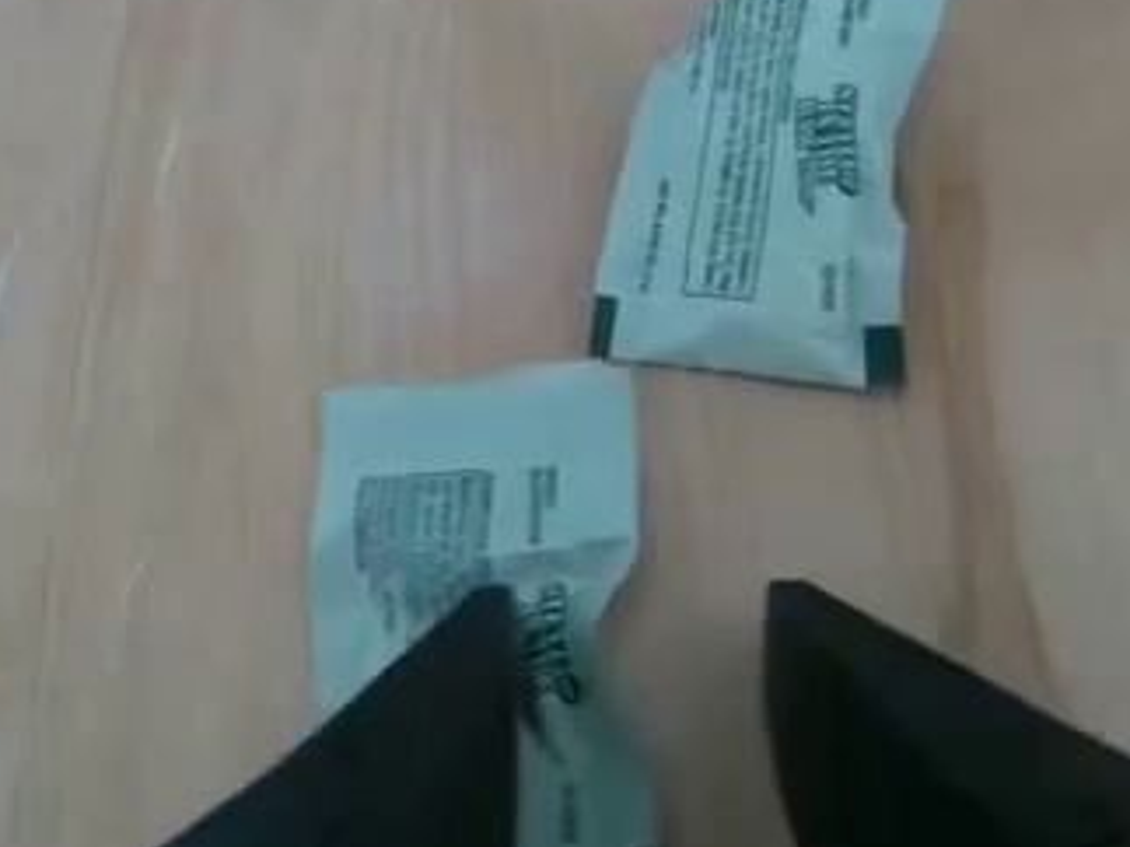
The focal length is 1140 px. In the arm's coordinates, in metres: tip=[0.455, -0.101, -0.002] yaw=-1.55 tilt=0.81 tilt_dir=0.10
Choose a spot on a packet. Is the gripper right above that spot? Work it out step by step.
Packet: pixel (554, 698)
Spot straight below the gripper: (632, 627)
Offset right in the picture ≈ -0.007 m
Offset up in the picture ≈ -0.007 m
Picture right, in the arm's axes = (cos(yaw), sin(yaw)) = (cos(-1.55), sin(-1.55)) = (0.021, -1.000)
Picture up, in the arm's axes = (-sin(yaw), cos(yaw)) = (1.000, 0.021)
Move = offset right × picture right + offset up × picture up = -0.007 × (0.021, -1.000) + (-0.007) × (1.000, 0.021) = (-0.007, 0.007) m
New position = tip + move = (0.455, -0.101) + (-0.007, 0.007) = (0.448, -0.094) m
Distance to move = √((-0.007)² + 0.007²) = 0.010 m
Lined up (within 0.02 m)? 0.010 < 0.02, so yes
